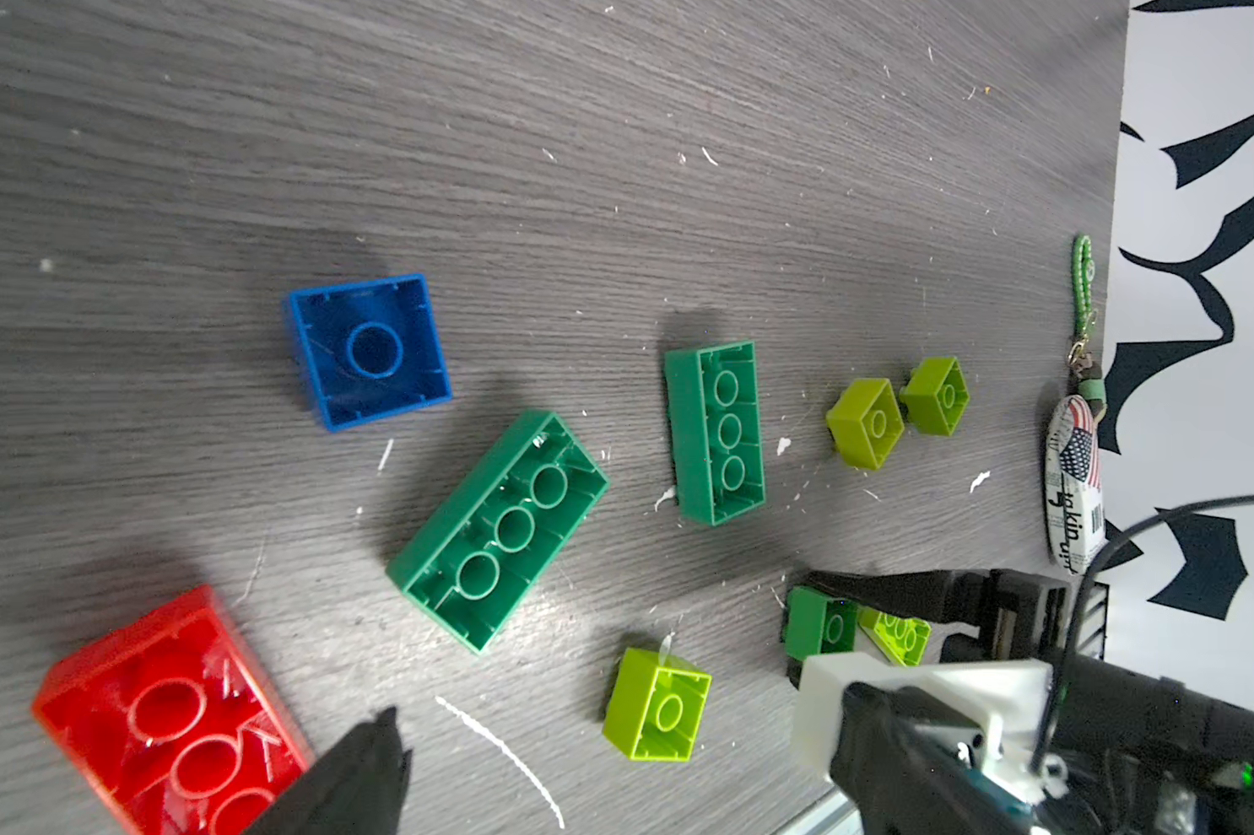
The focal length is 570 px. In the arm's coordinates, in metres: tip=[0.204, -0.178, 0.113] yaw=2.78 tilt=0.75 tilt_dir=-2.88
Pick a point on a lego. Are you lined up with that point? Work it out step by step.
Lego: at (500, 532)
Going straight down, the gripper lands at: (447, 616)
Error right in the image ≈ 0.018 m
Error up in the image ≈ 0.020 m
Image right, in the arm's axes = (cos(yaw), sin(yaw)) = (cos(2.78), sin(2.78)) = (-0.935, 0.354)
Image up, in the arm's axes = (-sin(yaw), cos(yaw)) = (-0.354, -0.935)
Move = error right × image right + error up × image up = 0.018 × (-0.935, 0.354) + 0.020 × (-0.354, -0.935) = (-0.024, -0.012) m
Goal = tip + move = (0.204, -0.178) + (-0.024, -0.012) = (0.180, -0.190) m
Distance to move = √((-0.024)² + (-0.012)²) = 0.027 m
Lined up (within 0.02 m)? 0.027 ≥ 0.02, so no
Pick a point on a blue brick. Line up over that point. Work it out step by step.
Blue brick: at (370, 351)
Going straight down, the gripper lands at: (447, 616)
Error right in the image ≈ -0.019 m
Error up in the image ≈ 0.068 m
Image right, in the arm's axes = (cos(yaw), sin(yaw)) = (cos(2.78), sin(2.78)) = (-0.935, 0.354)
Image up, in the arm's axes = (-sin(yaw), cos(yaw)) = (-0.354, -0.935)
Move = error right × image right + error up × image up = -0.019 × (-0.935, 0.354) + 0.068 × (-0.354, -0.935) = (-0.006, -0.070) m
Goal = tip + move = (0.204, -0.178) + (-0.006, -0.070) = (0.198, -0.248) m
Distance to move = √((-0.006)² + (-0.070)²) = 0.070 m
Already lined up (within 0.02 m)? 0.070 ≥ 0.02, so no
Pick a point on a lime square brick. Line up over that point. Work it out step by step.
Lime square brick: at (656, 705)
Going straight down, the gripper lands at: (447, 616)
Error right in the image ≈ 0.079 m
Error up in the image ≈ -0.049 m
Image right, in the arm's axes = (cos(yaw), sin(yaw)) = (cos(2.78), sin(2.78)) = (-0.935, 0.354)
Image up, in the arm's axes = (-sin(yaw), cos(yaw)) = (-0.354, -0.935)
Move = error right × image right + error up × image up = 0.079 × (-0.935, 0.354) + (-0.049) × (-0.354, -0.935) = (-0.057, 0.074) m
Goal = tip + move = (0.204, -0.178) + (-0.057, 0.074) = (0.147, -0.104) m
Distance to move = √((-0.057)² + 0.074²) = 0.093 m
Already lined up (within 0.02 m)? 0.093 ≥ 0.02, so no
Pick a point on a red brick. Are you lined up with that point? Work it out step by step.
Red brick: at (171, 739)
Going straight down, the gripper lands at: (447, 616)
Error right in the image ≈ -0.062 m
Error up in the image ≈ -0.013 m
Image right, in the arm's axes = (cos(yaw), sin(yaw)) = (cos(2.78), sin(2.78)) = (-0.935, 0.354)
Image up, in the arm's axes = (-sin(yaw), cos(yaw)) = (-0.354, -0.935)
Move = error right × image right + error up × image up = -0.062 × (-0.935, 0.354) + (-0.013) × (-0.354, -0.935) = (0.063, -0.010) m
Goal = tip + move = (0.204, -0.178) + (0.063, -0.010) = (0.267, -0.188) m
Distance to move = √(0.063² + (-0.010)²) = 0.064 m
Lined up (within 0.02 m)? 0.064 ≥ 0.02, so no
